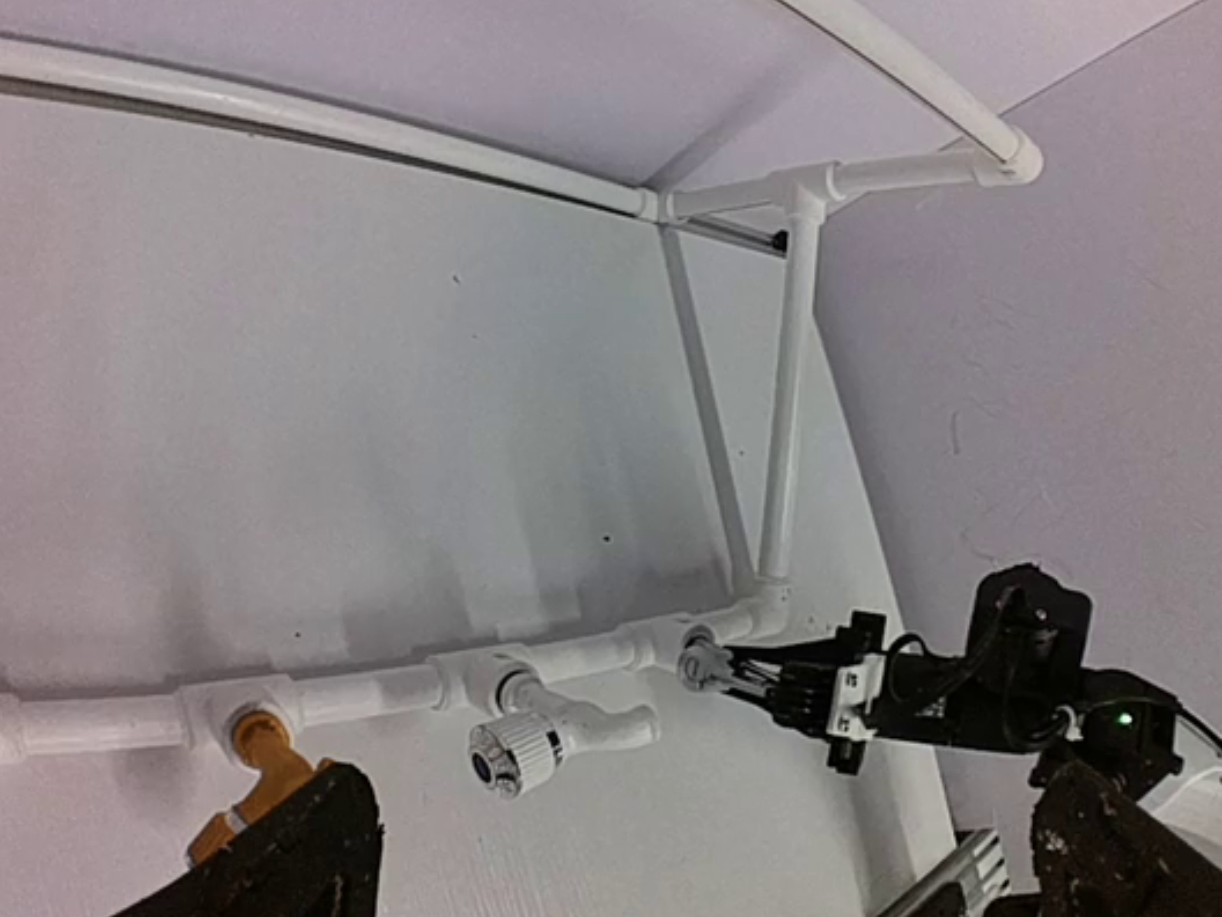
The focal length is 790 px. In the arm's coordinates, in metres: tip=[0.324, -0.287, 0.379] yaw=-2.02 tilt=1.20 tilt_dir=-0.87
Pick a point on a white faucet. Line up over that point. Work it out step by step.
White faucet: at (538, 737)
Where the gripper would land: (188, 785)
Offset right in the picture ~ 0.131 m
Offset up in the picture ~ 0.050 m
Picture right, in the arm's axes = (cos(yaw), sin(yaw)) = (cos(-2.02), sin(-2.02)) = (-0.434, -0.901)
Picture up, in the arm's axes = (-sin(yaw), cos(yaw)) = (0.901, -0.434)
Move = offset right * picture right + offset up * picture up = 0.131 * (-0.434, -0.901) + 0.050 * (0.901, -0.434) = (-0.012, -0.140) m
Target = tip + move = (0.324, -0.287) + (-0.012, -0.140) = (0.312, -0.427) m
Distance to move = sqrt((-0.012)**2 + (-0.140)**2) = 0.141 m
Lined up to begin with (within 0.02 m)? 0.141 >= 0.02, so no
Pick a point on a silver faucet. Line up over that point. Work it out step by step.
Silver faucet: at (707, 665)
Where the gripper would land: (188, 785)
Offset right in the picture ~ 0.289 m
Offset up in the picture ~ 0.124 m
Picture right, in the arm's axes = (cos(yaw), sin(yaw)) = (cos(-2.02), sin(-2.02)) = (-0.434, -0.901)
Picture up, in the arm's axes = (-sin(yaw), cos(yaw)) = (0.901, -0.434)
Move = offset right * picture right + offset up * picture up = 0.289 * (-0.434, -0.901) + 0.124 * (0.901, -0.434) = (-0.014, -0.314) m
Target = tip + move = (0.324, -0.287) + (-0.014, -0.314) = (0.310, -0.601) m
Distance to move = sqrt((-0.014)**2 + (-0.314)**2) = 0.314 m
Lined up to begin with (within 0.02 m)? 0.314 >= 0.02, so no
